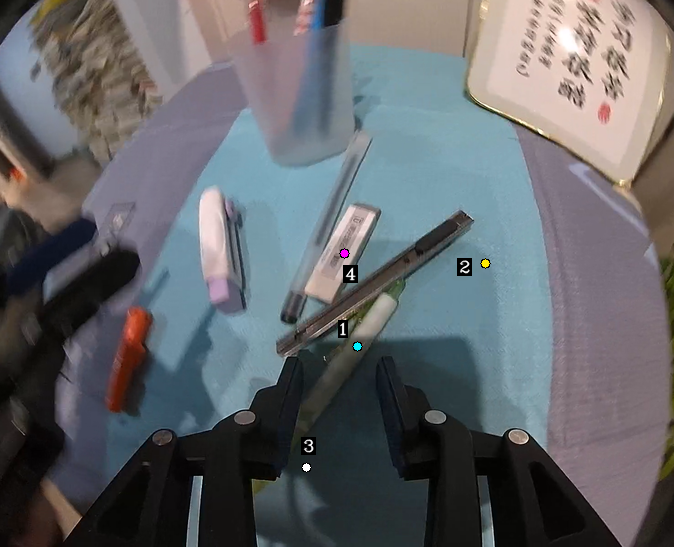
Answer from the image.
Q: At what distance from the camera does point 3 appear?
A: Point 3 sits about 0.105 metres away.
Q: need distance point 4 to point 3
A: Roughly 0.105 metres.
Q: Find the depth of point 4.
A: 0.140 metres or so.
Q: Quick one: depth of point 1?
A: Looks like 0.123 metres.
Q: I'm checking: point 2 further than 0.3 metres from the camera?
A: No
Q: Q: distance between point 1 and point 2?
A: I'd say 0.084 metres.
